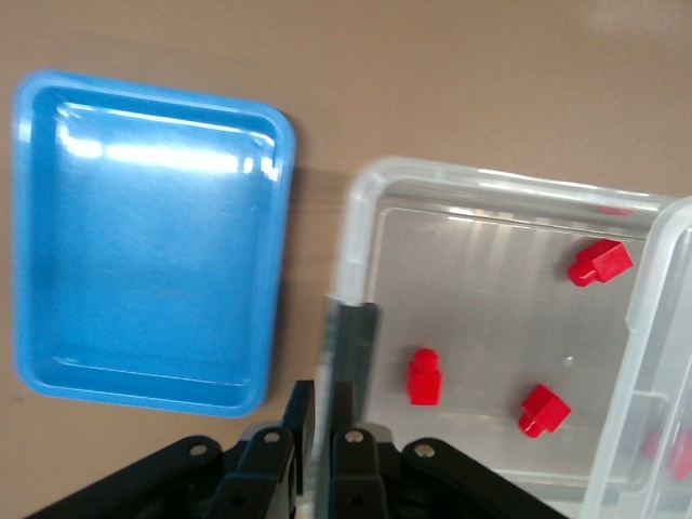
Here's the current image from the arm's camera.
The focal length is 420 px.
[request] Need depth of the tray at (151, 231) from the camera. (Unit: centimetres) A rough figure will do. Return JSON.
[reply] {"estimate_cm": 44}
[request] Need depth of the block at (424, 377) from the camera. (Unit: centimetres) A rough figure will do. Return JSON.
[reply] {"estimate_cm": 44}
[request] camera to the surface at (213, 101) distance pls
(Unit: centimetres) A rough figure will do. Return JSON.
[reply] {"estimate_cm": 39}
